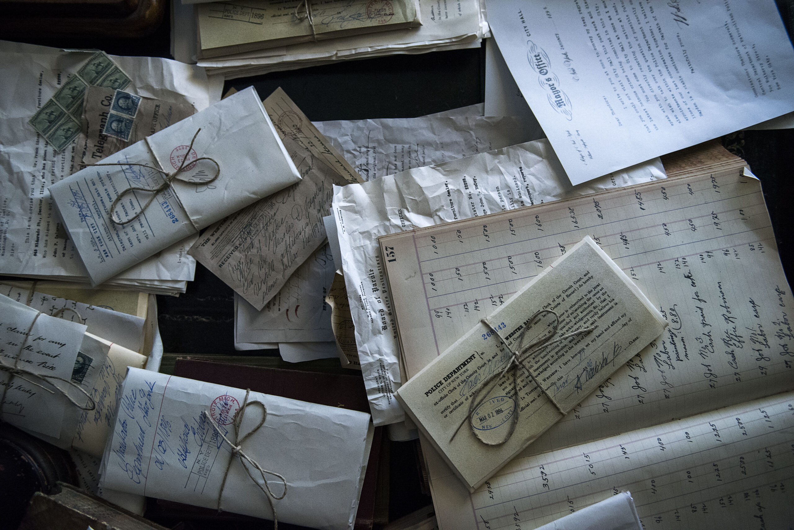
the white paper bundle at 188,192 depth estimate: 19.6 inches
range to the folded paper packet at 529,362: 17.5 inches
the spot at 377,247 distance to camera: 18.5 inches
